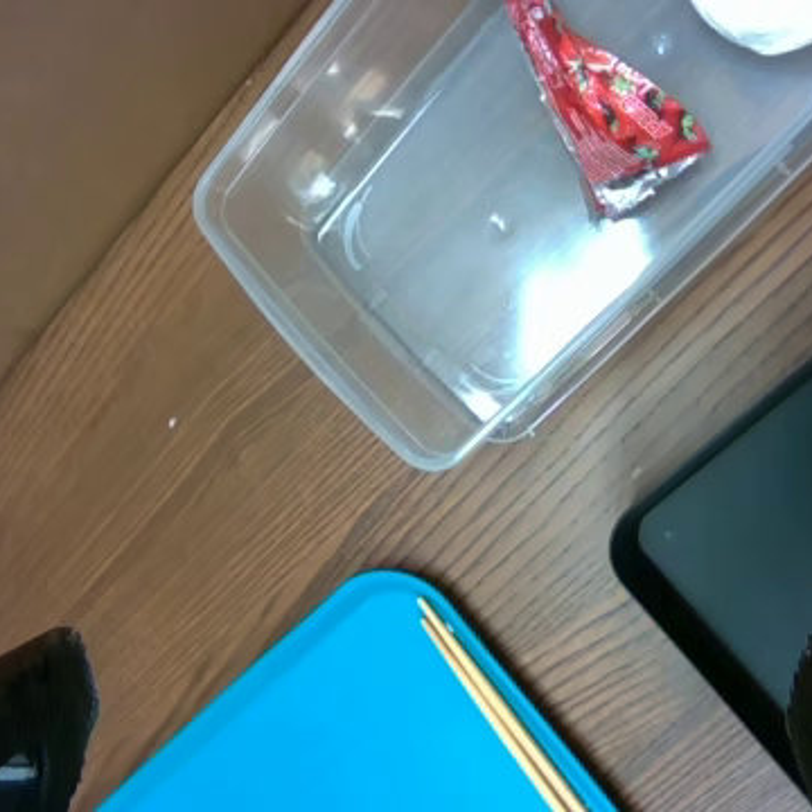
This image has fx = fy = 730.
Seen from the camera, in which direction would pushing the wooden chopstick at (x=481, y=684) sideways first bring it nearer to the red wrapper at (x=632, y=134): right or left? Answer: right
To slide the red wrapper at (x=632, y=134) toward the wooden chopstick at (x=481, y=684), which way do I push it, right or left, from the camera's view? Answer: left
